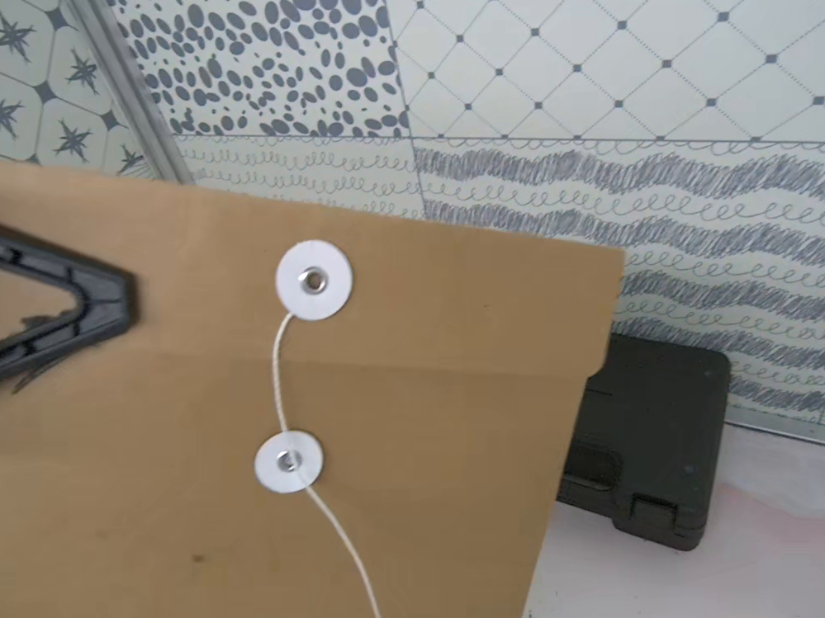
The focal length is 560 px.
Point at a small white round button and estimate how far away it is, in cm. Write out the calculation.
Location: (316, 271)
Endpoints: (276, 280), (352, 280)
Apparent size = 352 - 276 = 76 px
Physical size ~ 2.4 cm
Depth = focal length * physical size / apparent size = 560 * 2.4 / 76 = 17.7 cm
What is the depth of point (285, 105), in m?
0.628
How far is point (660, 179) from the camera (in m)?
0.482
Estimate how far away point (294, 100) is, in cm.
61.7
